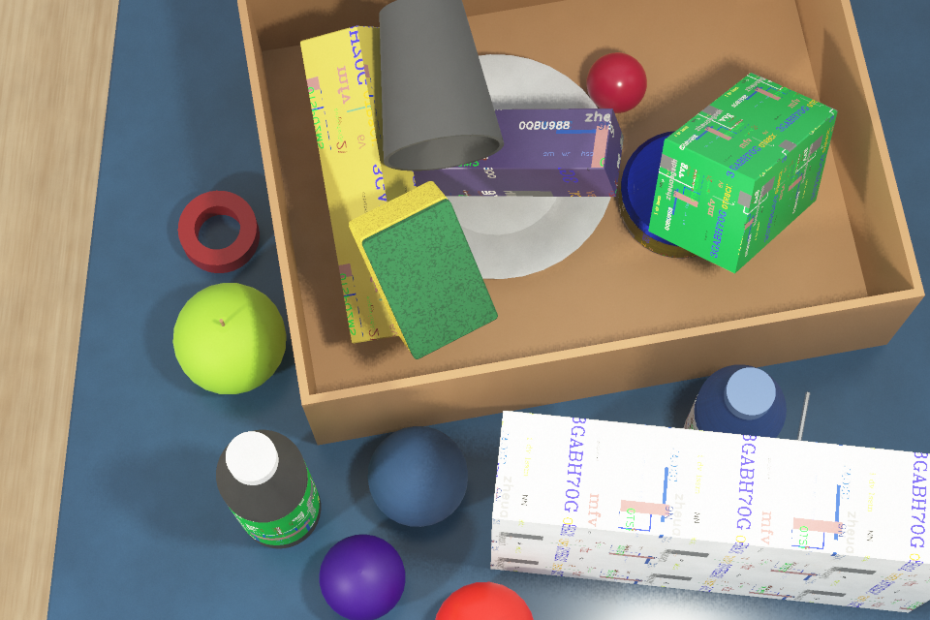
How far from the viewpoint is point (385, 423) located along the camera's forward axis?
1.300 metres

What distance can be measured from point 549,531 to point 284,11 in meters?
0.436

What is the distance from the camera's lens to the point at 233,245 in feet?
4.414

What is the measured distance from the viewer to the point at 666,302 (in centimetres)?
134.8

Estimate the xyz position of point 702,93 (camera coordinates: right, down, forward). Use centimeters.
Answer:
(17.1, -15.6, 139.1)

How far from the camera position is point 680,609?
1.292 m

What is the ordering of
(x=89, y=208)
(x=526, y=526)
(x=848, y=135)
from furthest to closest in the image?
(x=89, y=208) → (x=848, y=135) → (x=526, y=526)

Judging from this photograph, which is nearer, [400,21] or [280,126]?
[400,21]

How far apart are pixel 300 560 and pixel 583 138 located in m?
0.341

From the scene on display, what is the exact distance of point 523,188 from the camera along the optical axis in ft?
4.275

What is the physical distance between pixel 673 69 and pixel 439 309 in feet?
0.977

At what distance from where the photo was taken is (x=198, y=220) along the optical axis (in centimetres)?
135.6

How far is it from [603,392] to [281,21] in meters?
0.345

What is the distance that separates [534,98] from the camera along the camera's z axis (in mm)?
1380

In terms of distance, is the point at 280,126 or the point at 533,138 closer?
the point at 533,138

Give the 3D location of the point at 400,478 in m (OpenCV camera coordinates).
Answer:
(-0.042, 0.109, 1.253)

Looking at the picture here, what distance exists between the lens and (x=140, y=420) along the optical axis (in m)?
1.331
